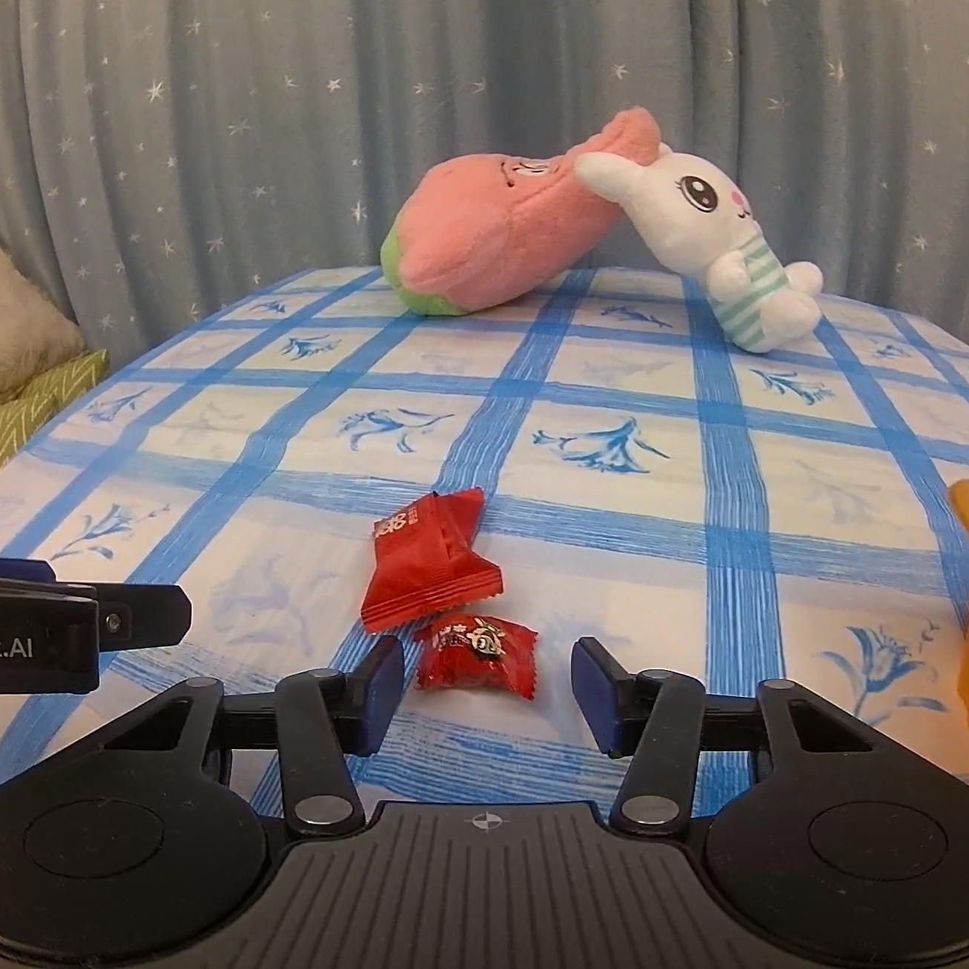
Query: If the photo were rotated 180 degrees, which side of the small candy at pixel column 477, row 657 would the white bunny be on, right or left? Format: JSON
Result: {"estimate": "left"}
Query: Where should a highlight box go to cover the white bunny, right or left? Format: JSON
Result: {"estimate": "right"}
Query: If the robot collected items in top-down order as shown in the photo, which of the small candy at pixel column 477, row 657 or the pink plush would be collected later? Format: JSON
Result: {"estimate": "the small candy"}
Query: A horizontal line sweeps down the photo from the top edge. Which of the pink plush or the small candy at pixel column 477, row 657 does it touch first? Format: JSON
Result: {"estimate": "the pink plush"}
Query: Which of the small candy at pixel column 477, row 657 or the pink plush could the wrist camera touch with a shorter straight move? Format: JSON
Result: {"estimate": "the small candy"}
